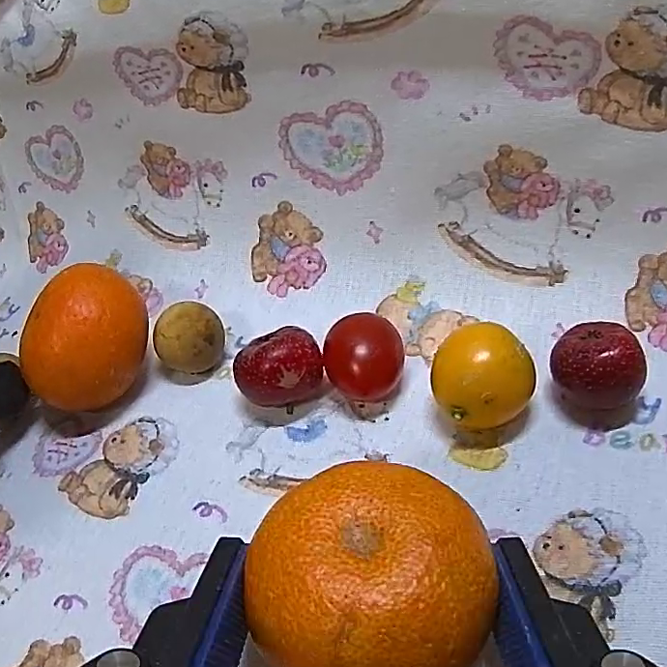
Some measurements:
In image pixels, stepping by dx = x of the small brownish-yellow round fruit near column 189, row 336 minus x of the yellow-orange tomato near column 482, row 375 moves you which way, right or left?
=> left
Which is horizontally closer to the image's left edge, the small brownish-yellow round fruit near column 189, row 336 or the large orange near column 83, row 336?
=> the large orange
To pass between the dark red fruit near column 276, row 365 and the yellow-orange tomato near column 482, row 375 without going around either, which side of the yellow-orange tomato near column 482, row 375 should the fingers skim past, left or right?
=> left
Scanning the photo from the right edge inward, does the large orange near column 83, row 336 show up later than the dark red fruit near column 276, row 365?
=> yes
